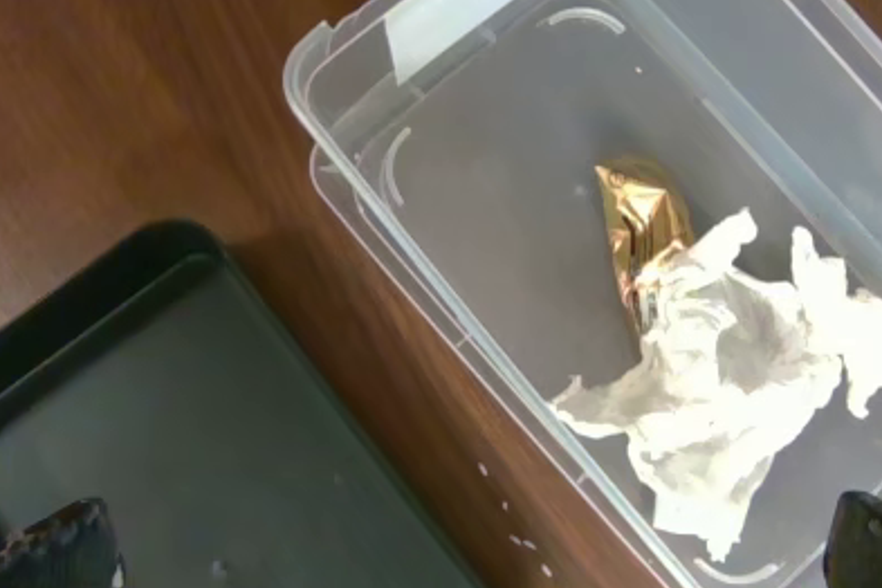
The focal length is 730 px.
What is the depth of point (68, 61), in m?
0.357
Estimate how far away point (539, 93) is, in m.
0.369
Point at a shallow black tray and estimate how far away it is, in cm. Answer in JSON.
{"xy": [147, 400], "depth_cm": 33.6}
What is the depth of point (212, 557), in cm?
32.9
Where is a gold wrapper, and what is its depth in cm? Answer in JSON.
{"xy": [645, 209], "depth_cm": 33.3}
